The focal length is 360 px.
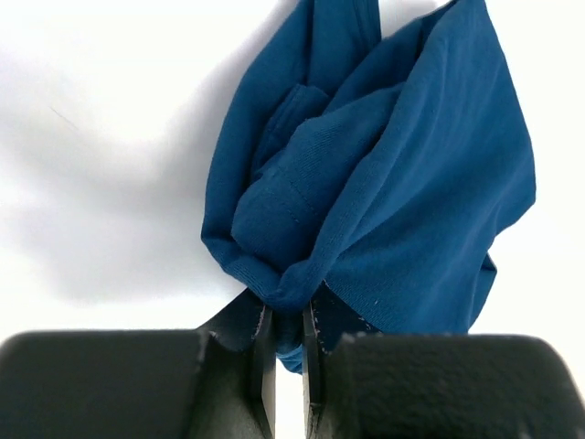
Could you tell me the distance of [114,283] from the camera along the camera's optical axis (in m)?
0.16

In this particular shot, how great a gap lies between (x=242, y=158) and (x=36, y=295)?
0.10 m

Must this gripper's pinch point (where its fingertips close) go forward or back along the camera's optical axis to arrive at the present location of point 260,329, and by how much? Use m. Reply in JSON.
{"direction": "back", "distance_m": 0.072}

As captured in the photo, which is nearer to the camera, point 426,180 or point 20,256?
point 20,256

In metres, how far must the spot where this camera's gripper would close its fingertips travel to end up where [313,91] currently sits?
0.07

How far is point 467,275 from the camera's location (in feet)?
0.71

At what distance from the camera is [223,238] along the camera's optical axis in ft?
0.46

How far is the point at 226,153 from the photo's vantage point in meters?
0.14

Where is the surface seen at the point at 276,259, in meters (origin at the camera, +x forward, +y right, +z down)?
(0.128, -0.006, 0.012)

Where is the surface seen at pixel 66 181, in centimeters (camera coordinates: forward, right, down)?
(14.7, -9.4, -1.8)

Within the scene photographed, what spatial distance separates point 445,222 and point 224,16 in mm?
149

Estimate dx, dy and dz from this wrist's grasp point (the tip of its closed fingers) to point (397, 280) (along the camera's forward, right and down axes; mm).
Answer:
(21, 51, 9)

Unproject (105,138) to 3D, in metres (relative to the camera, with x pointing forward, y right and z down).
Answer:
(0.152, -0.081, -0.037)

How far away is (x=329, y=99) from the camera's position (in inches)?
6.11

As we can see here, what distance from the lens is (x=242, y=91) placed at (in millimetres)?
144

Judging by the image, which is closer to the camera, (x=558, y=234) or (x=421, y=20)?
(x=421, y=20)

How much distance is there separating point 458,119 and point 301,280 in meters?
0.13

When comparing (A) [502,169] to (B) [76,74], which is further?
(A) [502,169]

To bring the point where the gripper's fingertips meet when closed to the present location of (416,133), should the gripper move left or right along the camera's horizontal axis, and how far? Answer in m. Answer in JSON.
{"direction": "right", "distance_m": 0.055}

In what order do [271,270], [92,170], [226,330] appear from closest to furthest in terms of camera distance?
1. [226,330]
2. [271,270]
3. [92,170]

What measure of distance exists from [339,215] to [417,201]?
7.2cm

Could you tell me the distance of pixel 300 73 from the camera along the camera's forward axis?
0.508 feet

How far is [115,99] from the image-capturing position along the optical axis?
0.15 metres

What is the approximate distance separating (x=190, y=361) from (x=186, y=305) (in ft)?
0.49

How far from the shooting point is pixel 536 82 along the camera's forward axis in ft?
0.93

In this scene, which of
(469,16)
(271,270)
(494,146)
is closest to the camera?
(271,270)

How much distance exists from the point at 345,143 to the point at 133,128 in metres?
0.09
